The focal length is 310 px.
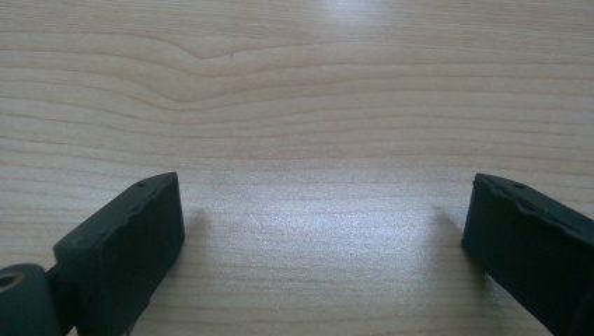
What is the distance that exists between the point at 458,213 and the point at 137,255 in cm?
9.7

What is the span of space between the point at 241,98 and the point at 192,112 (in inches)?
0.79

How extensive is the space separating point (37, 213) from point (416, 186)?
130mm

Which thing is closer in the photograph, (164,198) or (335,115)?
(164,198)

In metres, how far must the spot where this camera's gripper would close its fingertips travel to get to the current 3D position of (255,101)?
0.04

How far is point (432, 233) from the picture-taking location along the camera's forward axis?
10.1cm

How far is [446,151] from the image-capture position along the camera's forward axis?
0.11m

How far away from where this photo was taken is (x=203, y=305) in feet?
0.30

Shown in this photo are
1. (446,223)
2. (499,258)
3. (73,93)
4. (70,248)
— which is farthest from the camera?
(73,93)

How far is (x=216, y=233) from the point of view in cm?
10.0

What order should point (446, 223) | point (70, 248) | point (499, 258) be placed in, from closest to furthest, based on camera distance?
point (70, 248) → point (499, 258) → point (446, 223)

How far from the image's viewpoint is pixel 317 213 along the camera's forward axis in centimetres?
10.3

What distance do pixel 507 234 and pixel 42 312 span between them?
3.70 inches

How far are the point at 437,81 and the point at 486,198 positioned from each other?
2.73 inches

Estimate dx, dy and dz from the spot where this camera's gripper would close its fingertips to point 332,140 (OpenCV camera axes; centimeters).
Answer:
(0.5, -1.7, 0.3)

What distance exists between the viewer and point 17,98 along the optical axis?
12.3 centimetres

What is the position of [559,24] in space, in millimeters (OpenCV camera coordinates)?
(126, -69, 145)

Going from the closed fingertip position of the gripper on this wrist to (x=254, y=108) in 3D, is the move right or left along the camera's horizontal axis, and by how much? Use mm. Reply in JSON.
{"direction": "left", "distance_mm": 26}

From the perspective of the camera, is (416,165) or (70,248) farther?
(416,165)

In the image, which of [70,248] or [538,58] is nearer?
[70,248]

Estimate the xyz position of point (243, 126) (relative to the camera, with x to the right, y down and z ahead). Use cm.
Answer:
(-2.1, -1.6, 11.7)

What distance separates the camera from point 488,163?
112 mm

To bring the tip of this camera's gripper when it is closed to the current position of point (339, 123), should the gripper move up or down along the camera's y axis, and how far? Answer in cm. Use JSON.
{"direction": "up", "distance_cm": 2.4}

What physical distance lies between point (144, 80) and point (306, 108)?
69mm

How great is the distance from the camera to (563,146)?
0.379 feet

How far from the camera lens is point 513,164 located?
0.11 metres

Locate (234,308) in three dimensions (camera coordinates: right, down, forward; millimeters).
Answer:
(-18, 42, 90)
